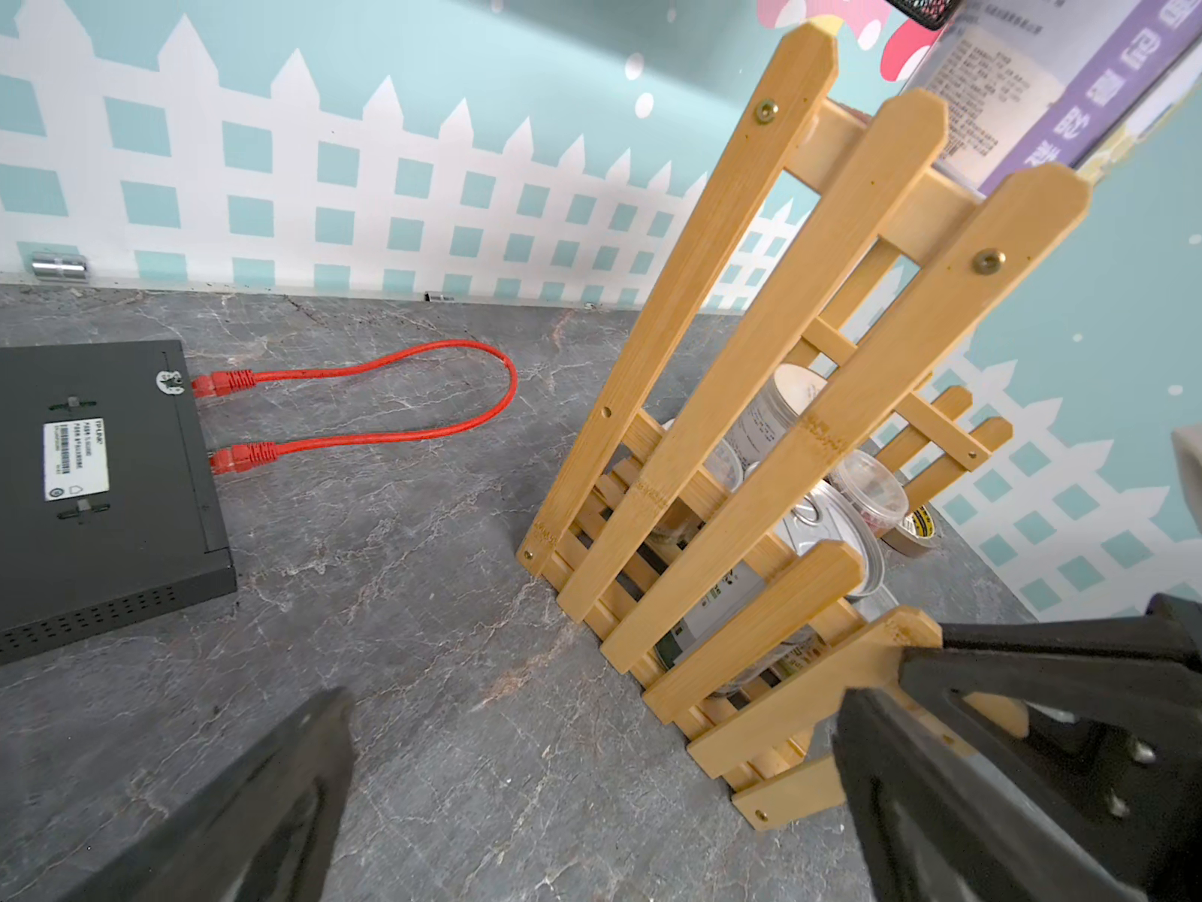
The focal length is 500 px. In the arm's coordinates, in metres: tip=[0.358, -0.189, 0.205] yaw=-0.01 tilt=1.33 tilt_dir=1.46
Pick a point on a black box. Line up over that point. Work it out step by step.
Black box: pixel (64, 546)
Spot straight below the gripper: (425, 898)
Gap right in the picture: about -0.186 m
Gap up in the picture: about 0.098 m
Picture right, in the arm's axes = (cos(yaw), sin(yaw)) = (cos(-0.01), sin(-0.01)) = (1.000, -0.010)
Picture up, in the arm's axes = (-sin(yaw), cos(yaw)) = (0.010, 1.000)
Move = gap right * picture right + gap up * picture up = -0.186 * (1.000, -0.010) + 0.098 * (0.010, 1.000) = (-0.185, 0.100) m
Goal = tip + move = (0.358, -0.189) + (-0.185, 0.100) = (0.173, -0.089) m
Distance to move = sqrt((-0.185)^2 + 0.100^2) = 0.210 m
Lined up before moving (within 0.02 m)? 0.210 >= 0.02, so no
